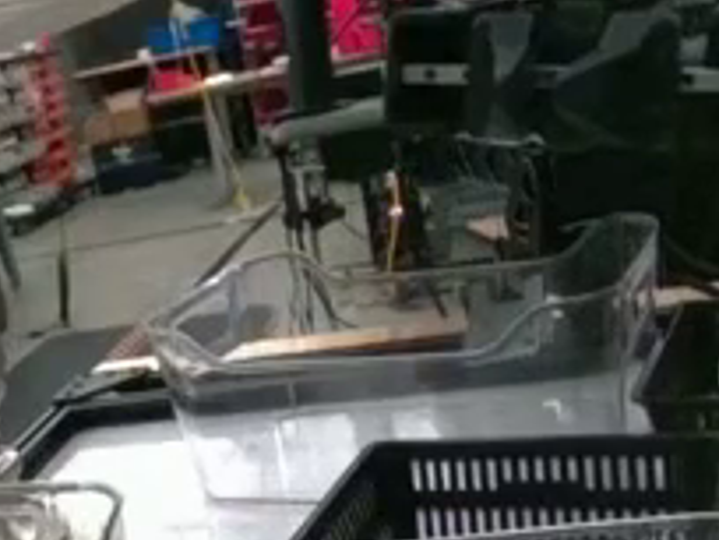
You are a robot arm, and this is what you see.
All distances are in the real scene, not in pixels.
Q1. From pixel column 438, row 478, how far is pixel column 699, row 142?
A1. 21.6 centimeters

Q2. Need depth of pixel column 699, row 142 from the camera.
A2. 59.4 centimeters

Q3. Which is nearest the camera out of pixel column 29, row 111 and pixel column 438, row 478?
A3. pixel column 438, row 478

